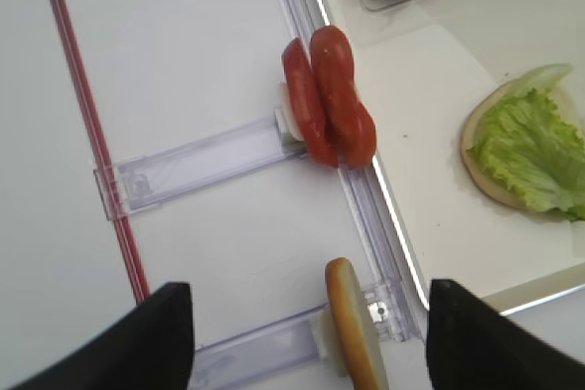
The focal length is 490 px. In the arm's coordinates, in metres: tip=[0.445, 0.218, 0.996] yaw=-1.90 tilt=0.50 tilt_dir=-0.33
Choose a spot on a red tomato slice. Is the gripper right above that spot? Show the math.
Red tomato slice: at (307, 107)
Spot straight below the gripper: (307, 280)
Offset right in the picture: about 0.001 m
Offset up in the picture: about 0.105 m
Picture right, in the arm's axes = (cos(yaw), sin(yaw)) = (cos(-1.90), sin(-1.90)) = (-0.323, -0.946)
Picture up, in the arm's axes = (-sin(yaw), cos(yaw)) = (0.946, -0.323)
Move = offset right * picture right + offset up * picture up = 0.001 * (-0.323, -0.946) + 0.105 * (0.946, -0.323) = (0.099, -0.035) m
New position = tip + move = (0.445, 0.218) + (0.099, -0.035) = (0.544, 0.183) m
Length of the move = sqrt(0.099^2 + (-0.035)^2) = 0.105 m
Lined up (within 0.02 m)? 0.105 >= 0.02, so no
